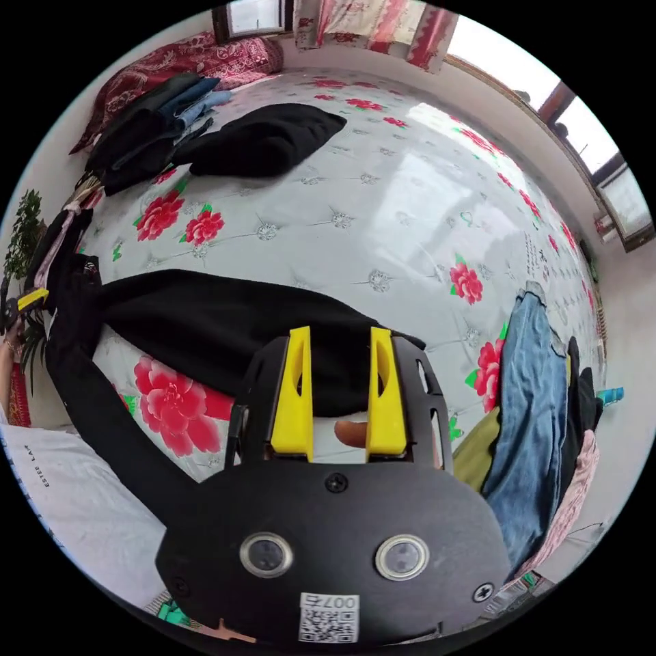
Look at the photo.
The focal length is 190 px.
What's the distance from my viewpoint to the pants at (x=225, y=321)?
Answer: 24.7 centimeters, roughly.
